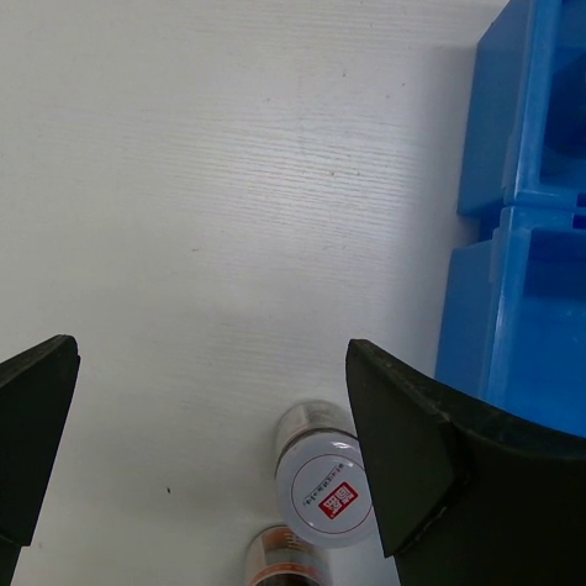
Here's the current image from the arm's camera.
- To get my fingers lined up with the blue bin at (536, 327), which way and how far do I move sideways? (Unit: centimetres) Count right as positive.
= 22
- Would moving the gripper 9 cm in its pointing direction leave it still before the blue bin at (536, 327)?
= yes
